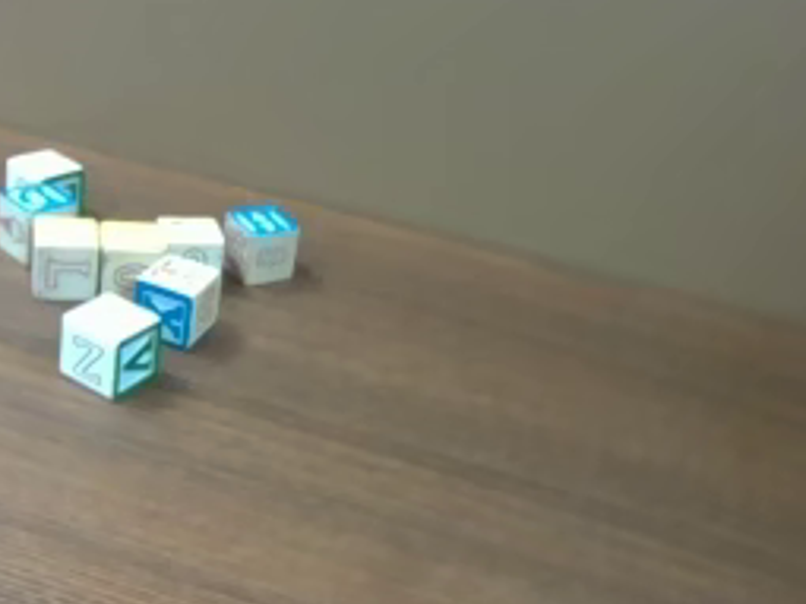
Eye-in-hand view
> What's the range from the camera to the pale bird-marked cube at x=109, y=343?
About 42.0 centimeters
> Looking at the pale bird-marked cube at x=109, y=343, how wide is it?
About 4.1 centimeters
